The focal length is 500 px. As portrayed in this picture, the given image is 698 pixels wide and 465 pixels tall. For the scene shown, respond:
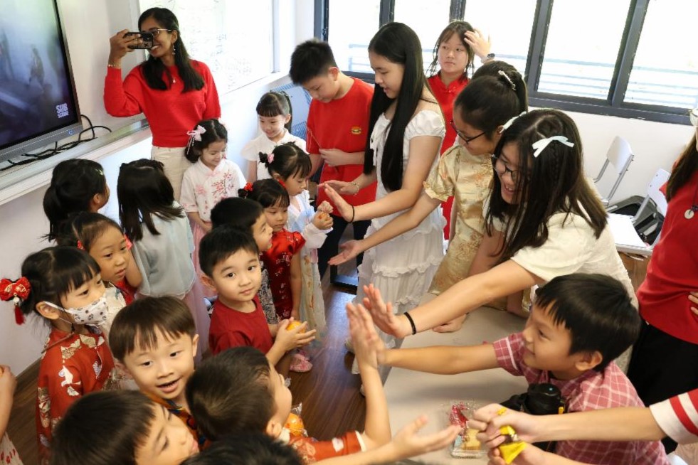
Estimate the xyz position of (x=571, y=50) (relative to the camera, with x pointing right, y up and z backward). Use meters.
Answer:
(2.04, 1.67, -4.57)

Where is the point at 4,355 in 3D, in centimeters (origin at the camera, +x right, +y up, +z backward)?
(-162, -58, -235)

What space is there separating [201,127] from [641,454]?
7.90ft

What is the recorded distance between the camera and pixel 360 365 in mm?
1271

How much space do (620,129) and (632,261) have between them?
3.94ft

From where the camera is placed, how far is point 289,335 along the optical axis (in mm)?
1605

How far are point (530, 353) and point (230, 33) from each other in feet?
10.9

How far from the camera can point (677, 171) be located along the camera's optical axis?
62.3 inches

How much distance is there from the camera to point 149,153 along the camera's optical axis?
308 centimetres

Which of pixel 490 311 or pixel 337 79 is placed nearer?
pixel 490 311

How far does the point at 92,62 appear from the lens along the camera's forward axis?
2.52m

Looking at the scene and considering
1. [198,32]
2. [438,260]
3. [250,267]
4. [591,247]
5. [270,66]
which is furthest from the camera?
[270,66]

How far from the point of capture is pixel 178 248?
2139 mm

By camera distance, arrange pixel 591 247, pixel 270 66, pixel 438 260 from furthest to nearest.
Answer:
pixel 270 66
pixel 438 260
pixel 591 247

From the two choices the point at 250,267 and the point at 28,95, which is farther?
the point at 28,95

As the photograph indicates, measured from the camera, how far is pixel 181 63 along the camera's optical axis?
2717mm

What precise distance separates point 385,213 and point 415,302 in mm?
465

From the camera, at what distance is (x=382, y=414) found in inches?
46.4

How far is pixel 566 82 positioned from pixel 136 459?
4801mm

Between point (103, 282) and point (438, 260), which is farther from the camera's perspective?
point (438, 260)

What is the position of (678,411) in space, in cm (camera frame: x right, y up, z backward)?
(69, -38, -105)

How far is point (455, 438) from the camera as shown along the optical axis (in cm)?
115

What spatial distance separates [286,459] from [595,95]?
186 inches
